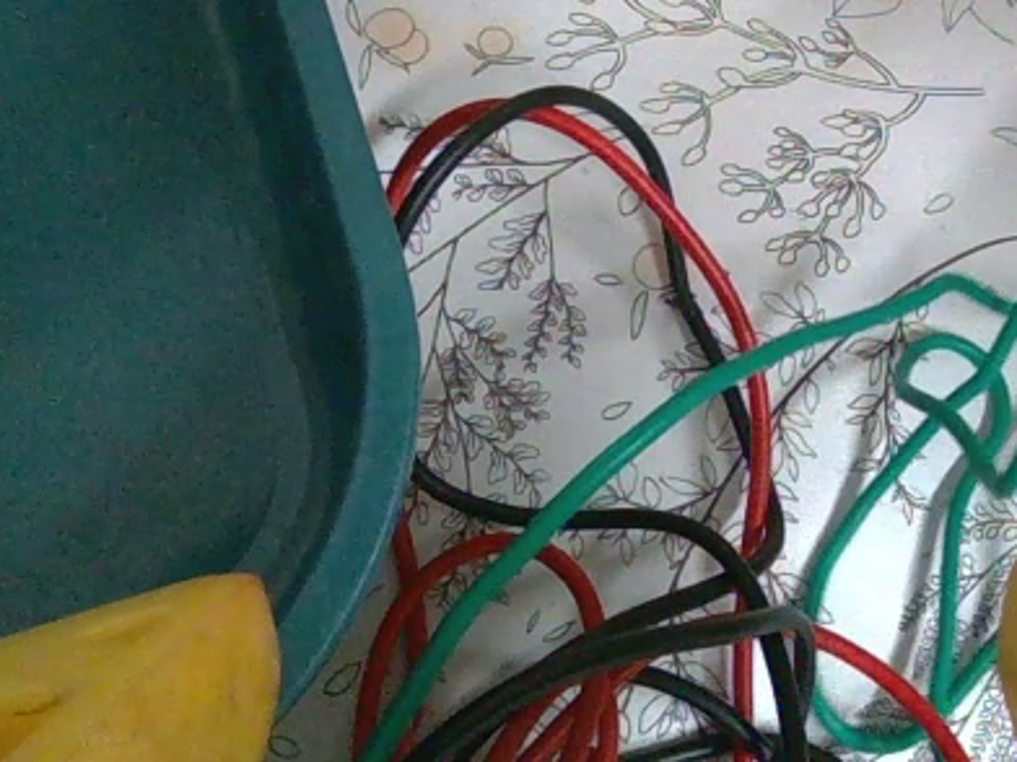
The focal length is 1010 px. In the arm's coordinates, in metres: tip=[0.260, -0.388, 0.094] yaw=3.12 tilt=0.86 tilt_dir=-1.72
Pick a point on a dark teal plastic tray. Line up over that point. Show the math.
Dark teal plastic tray: at (97, 346)
Where the gripper would land: (589, 634)
Gap right in the picture ≈ -0.077 m
Gap up in the picture ≈ 0.046 m
Picture right, in the arm's axes = (cos(yaw), sin(yaw)) = (cos(3.12), sin(3.12)) = (-1.000, 0.022)
Picture up, in the arm's axes = (-sin(yaw), cos(yaw)) = (-0.022, -1.000)
Move = gap right · picture right + gap up · picture up = -0.077 · (-1.000, 0.022) + 0.046 · (-0.022, -1.000) = (0.076, -0.048) m
Goal = tip + move = (0.260, -0.388) + (0.076, -0.048) = (0.336, -0.436) m
Length of the move = √(0.076² + (-0.048)²) = 0.090 m
Lined up already (within 0.02 m)? 0.090 ≥ 0.02, so no
